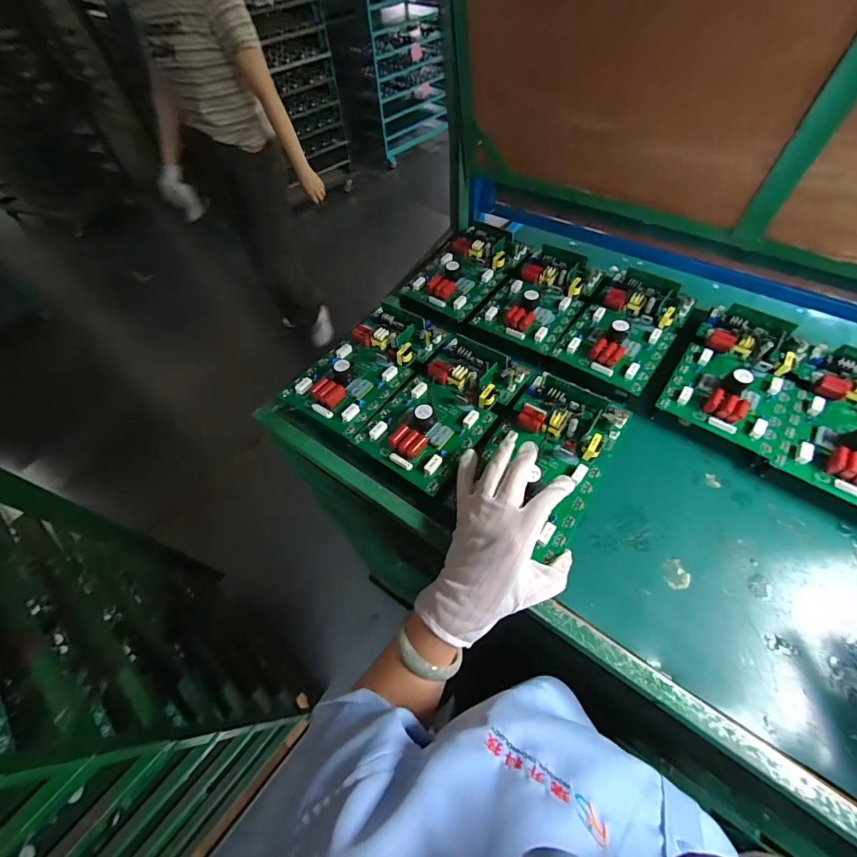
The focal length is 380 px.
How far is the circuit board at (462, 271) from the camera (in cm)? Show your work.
Edges: (504, 230), (429, 307)
Physical size ≈ 18.0 cm
Size in the image = √((504 - 429)² + (307 - 230)²) = 107 px
Depth = focal length × physical size / size in the image = 380 × 18.0 / 107 = 63.9 cm
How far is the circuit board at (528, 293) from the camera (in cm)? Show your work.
Edges: (572, 251), (509, 339)
Physical size ≈ 16.7 cm
Size in the image = √((572 - 509)² + (339 - 251)²) = 108 px
Depth = focal length × physical size / size in the image = 380 × 16.7 / 108 = 58.8 cm
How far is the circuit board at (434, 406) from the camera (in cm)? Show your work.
Edges: (489, 348), (393, 470)
Physical size ≈ 19.6 cm
Size in the image = √((489 - 393)² + (470 - 348)²) = 155 px
Depth = focal length × physical size / size in the image = 380 × 19.6 / 155 = 48.1 cm
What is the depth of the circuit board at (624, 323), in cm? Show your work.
Edges: (657, 275), (594, 376)
Physical size ≈ 16.9 cm
Size in the image = √((657 - 594)² + (376 - 275)²) = 119 px
Depth = focal length × physical size / size in the image = 380 × 16.9 / 119 = 54.0 cm
